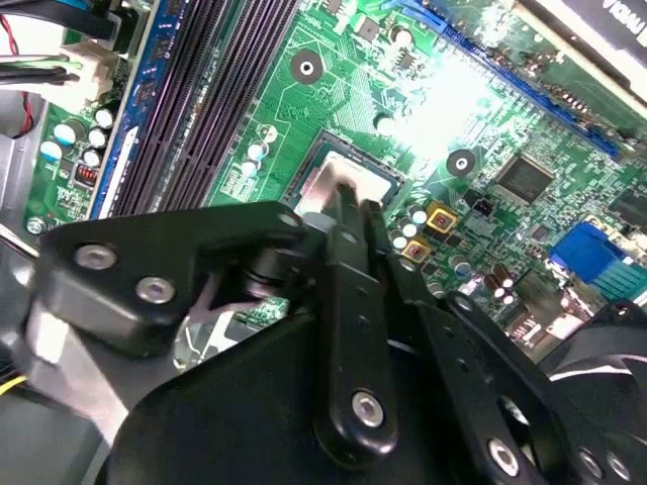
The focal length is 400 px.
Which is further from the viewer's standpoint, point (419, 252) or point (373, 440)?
point (419, 252)

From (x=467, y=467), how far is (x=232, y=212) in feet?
0.247

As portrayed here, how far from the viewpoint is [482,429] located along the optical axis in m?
0.070

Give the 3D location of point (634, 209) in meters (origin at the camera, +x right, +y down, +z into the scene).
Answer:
(0.142, -0.014, 0.180)

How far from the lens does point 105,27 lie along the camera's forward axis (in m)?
0.119

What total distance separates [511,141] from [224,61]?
0.118m

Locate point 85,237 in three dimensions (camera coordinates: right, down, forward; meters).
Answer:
(-0.043, 0.000, 0.073)

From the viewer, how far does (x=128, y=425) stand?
0.052 metres

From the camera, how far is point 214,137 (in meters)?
0.158

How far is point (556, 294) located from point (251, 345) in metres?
0.170

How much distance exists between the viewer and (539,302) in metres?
0.186

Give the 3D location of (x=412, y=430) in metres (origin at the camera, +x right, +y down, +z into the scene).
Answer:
(0.016, 0.035, 0.072)

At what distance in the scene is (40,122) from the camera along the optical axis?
164 mm

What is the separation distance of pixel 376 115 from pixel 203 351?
0.439 ft

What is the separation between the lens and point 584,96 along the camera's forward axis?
0.344 feet

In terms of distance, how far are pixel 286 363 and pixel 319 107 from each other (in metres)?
0.113

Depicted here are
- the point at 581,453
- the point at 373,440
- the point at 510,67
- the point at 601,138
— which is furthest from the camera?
the point at 601,138

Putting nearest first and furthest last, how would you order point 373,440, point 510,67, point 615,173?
point 373,440, point 510,67, point 615,173

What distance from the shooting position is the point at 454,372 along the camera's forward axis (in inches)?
3.24

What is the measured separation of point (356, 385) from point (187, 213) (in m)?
0.055

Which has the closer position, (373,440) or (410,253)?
(373,440)

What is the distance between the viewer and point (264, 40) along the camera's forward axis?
0.467 ft
